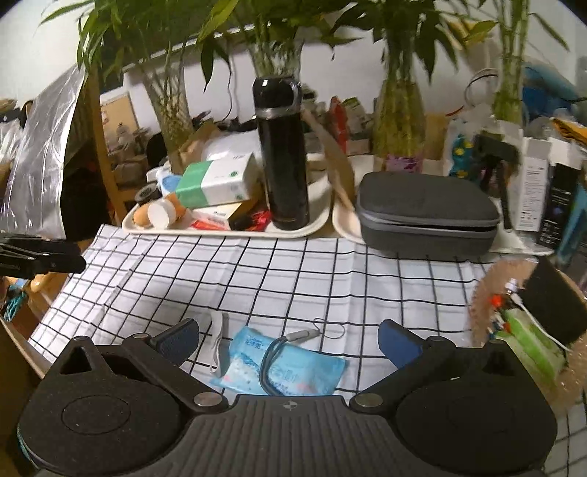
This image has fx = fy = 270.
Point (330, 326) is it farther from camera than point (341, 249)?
No.
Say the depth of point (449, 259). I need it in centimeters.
35.1
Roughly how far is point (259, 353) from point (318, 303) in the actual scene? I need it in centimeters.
9.8
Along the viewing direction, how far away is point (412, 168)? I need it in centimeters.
46.0
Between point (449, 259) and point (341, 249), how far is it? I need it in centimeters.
16.4
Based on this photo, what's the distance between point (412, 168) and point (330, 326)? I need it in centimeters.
33.9
